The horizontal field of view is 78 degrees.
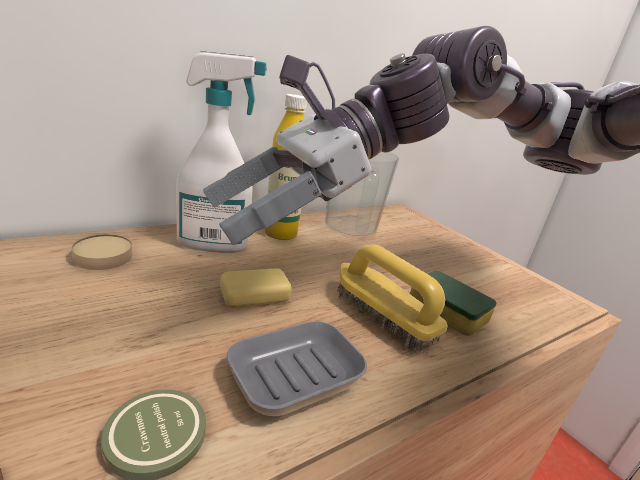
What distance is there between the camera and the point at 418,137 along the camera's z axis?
15.96 inches

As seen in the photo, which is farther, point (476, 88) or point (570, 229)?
point (570, 229)

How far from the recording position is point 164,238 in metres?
0.60

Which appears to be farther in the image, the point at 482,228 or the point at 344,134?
the point at 482,228

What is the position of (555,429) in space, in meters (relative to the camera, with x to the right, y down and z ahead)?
(0.401, 0.323, 0.667)

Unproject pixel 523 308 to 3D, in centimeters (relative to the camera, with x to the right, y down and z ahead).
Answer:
(29.5, 9.9, 56.8)

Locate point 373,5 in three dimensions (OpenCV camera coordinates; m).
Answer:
(0.092, -0.405, 0.676)

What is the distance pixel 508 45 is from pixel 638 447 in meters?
1.27

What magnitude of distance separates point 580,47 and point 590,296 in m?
0.77

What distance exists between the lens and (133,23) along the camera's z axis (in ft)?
1.66

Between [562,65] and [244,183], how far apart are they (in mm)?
1039

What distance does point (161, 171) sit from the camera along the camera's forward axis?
0.60m

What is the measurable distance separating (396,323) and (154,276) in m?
0.31

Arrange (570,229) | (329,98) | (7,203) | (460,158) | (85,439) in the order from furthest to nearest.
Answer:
(570,229)
(460,158)
(329,98)
(7,203)
(85,439)

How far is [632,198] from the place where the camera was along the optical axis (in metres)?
1.18

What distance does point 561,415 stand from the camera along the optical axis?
64.5 cm

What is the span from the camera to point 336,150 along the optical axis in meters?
0.35

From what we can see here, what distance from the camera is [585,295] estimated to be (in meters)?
1.31

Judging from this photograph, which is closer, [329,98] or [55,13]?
[55,13]

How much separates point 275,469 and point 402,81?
0.35 metres

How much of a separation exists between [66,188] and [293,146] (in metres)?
0.36

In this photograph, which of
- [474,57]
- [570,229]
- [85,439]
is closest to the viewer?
[85,439]

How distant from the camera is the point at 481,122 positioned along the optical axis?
0.97 m
